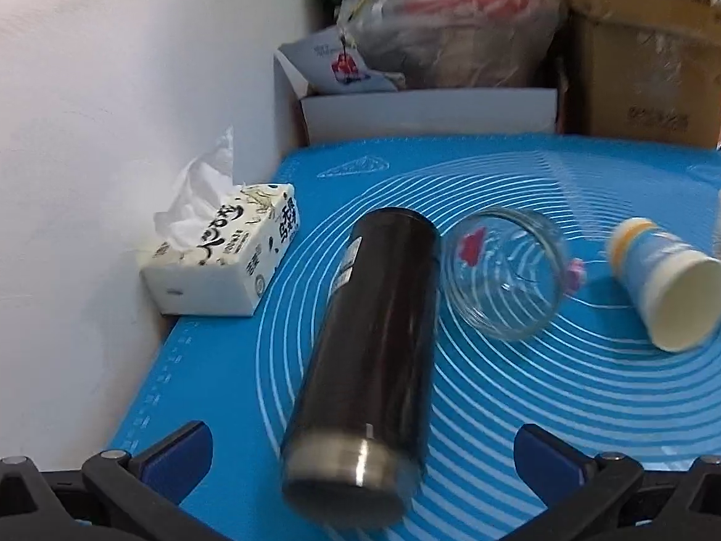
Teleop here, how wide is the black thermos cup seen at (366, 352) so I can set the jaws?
Around 5.7 centimetres.
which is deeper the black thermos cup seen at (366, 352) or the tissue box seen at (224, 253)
The tissue box.
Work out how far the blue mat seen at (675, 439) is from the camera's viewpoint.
Around 20.7 centimetres.
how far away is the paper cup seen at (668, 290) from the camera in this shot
Around 22.9 centimetres.
